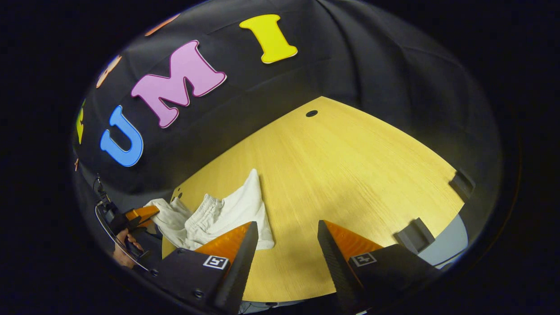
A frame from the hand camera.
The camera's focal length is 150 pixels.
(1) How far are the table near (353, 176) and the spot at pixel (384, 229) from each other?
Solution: about 0.155 m
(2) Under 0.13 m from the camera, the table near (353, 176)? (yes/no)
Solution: no
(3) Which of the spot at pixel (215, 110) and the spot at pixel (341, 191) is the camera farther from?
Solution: the spot at pixel (215, 110)
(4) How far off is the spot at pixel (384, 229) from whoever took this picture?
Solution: about 0.172 m
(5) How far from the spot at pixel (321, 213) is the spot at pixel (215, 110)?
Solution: about 0.615 m
